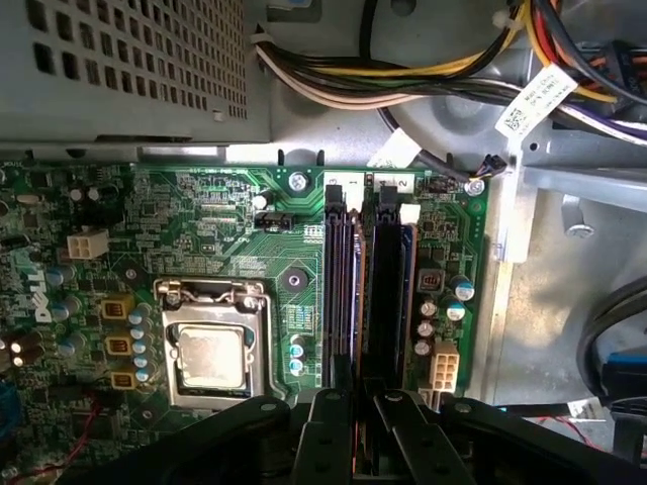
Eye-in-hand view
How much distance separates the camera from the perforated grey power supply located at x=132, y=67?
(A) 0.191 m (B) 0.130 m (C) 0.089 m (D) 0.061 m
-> (D) 0.061 m
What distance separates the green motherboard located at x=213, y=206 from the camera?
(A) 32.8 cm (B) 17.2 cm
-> (B) 17.2 cm
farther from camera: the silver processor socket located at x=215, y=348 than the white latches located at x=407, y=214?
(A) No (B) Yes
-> (B) Yes
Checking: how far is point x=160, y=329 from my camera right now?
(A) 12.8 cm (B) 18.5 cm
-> (B) 18.5 cm
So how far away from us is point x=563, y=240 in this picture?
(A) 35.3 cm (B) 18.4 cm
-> (B) 18.4 cm
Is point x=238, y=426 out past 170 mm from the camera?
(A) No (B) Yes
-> (A) No
